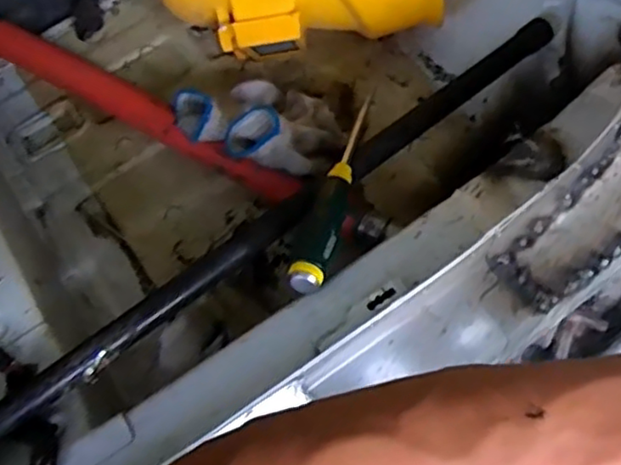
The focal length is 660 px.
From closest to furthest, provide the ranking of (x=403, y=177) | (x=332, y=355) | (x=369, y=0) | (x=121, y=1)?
(x=332, y=355) < (x=369, y=0) < (x=403, y=177) < (x=121, y=1)

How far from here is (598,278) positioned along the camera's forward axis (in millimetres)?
499

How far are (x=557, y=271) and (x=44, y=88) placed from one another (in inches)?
23.84

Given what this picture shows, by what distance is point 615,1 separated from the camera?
0.61m

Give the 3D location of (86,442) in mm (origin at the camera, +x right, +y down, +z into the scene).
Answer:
(-156, 146, 475)

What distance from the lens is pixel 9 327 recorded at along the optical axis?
1.837 feet

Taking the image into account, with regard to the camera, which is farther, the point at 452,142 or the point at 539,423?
the point at 452,142

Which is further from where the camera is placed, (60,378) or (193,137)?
(193,137)

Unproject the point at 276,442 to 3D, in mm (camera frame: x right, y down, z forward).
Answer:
(-14, 85, 274)

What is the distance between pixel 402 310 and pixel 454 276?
1.95 inches

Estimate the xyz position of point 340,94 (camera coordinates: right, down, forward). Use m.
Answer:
(0.031, -0.145, 0.689)

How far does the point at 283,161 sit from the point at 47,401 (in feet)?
0.90

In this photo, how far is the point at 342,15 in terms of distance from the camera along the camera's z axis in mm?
670

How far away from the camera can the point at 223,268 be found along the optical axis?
55.0 cm

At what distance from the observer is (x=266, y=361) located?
0.48 metres

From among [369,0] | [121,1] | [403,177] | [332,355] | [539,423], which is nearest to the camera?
[539,423]

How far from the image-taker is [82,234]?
70.0 cm

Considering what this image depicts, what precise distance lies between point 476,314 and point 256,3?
1.203 feet

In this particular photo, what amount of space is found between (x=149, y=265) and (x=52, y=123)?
21.3 cm

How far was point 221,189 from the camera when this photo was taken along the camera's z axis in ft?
2.26

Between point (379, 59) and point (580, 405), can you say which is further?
point (379, 59)

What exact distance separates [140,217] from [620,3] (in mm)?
522

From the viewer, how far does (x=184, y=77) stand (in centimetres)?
75.4
